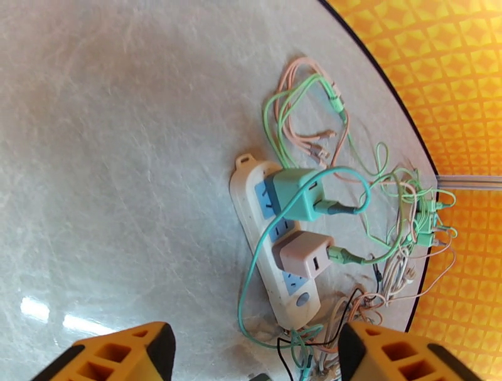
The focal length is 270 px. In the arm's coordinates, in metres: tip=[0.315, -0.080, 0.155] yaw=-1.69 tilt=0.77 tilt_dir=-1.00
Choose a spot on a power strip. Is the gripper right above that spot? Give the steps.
Power strip: at (246, 198)
Going straight down, the gripper lands at: (150, 255)
Gap right in the picture ≈ 0.080 m
Gap up in the picture ≈ 0.047 m
Picture right, in the arm's axes = (cos(yaw), sin(yaw)) = (cos(-1.69), sin(-1.69)) = (-0.119, -0.993)
Picture up, in the arm's axes = (-sin(yaw), cos(yaw)) = (0.993, -0.119)
Move = gap right × picture right + gap up × picture up = 0.080 × (-0.119, -0.993) + 0.047 × (0.993, -0.119) = (0.037, -0.085) m
New position = tip + move = (0.315, -0.080) + (0.037, -0.085) = (0.352, -0.165) m
Distance to move = √(0.037² + (-0.085)²) = 0.093 m
Lined up (within 0.02 m)? 0.093 ≥ 0.02, so no
